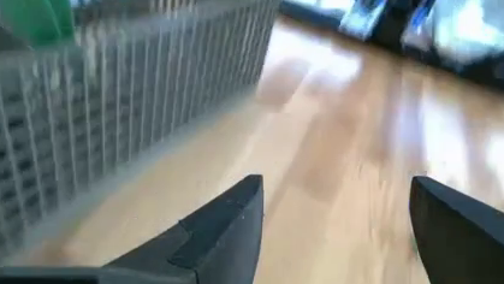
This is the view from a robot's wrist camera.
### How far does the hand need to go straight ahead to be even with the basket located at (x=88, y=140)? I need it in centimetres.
Around 13.6 centimetres forward.

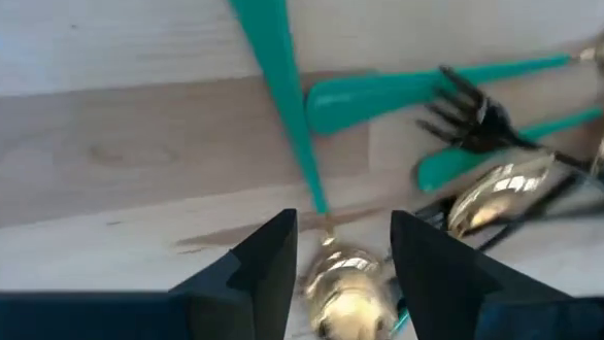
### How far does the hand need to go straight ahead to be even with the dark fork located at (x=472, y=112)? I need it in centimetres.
Around 4.3 centimetres forward.

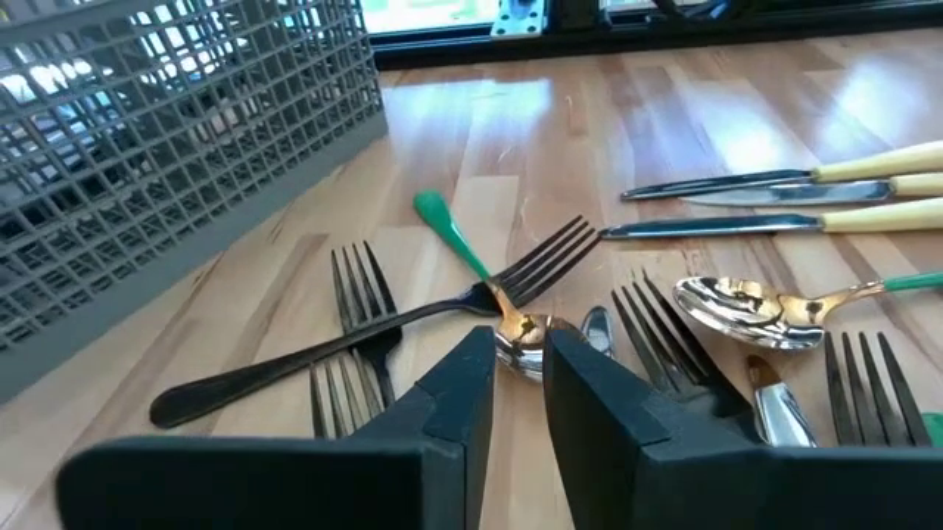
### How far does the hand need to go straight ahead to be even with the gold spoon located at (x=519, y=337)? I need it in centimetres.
Around 7.2 centimetres forward.

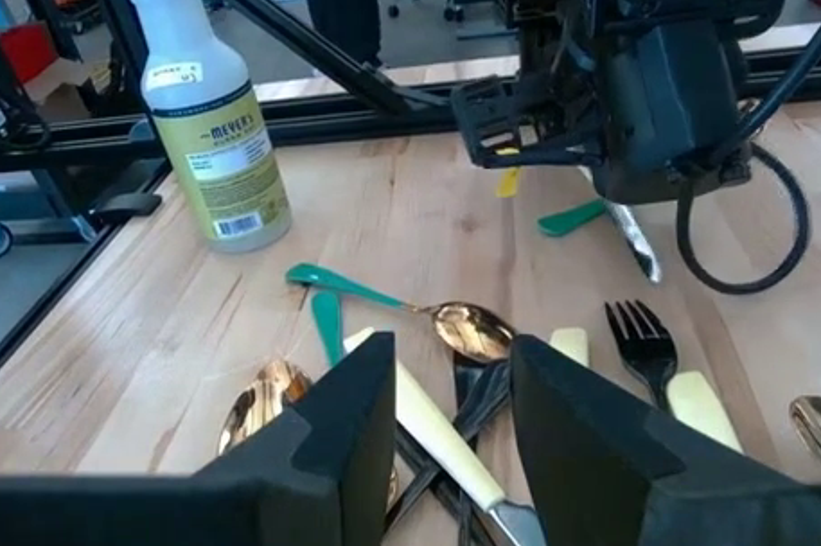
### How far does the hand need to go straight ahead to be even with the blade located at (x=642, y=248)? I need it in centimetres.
Around 24.1 centimetres forward.

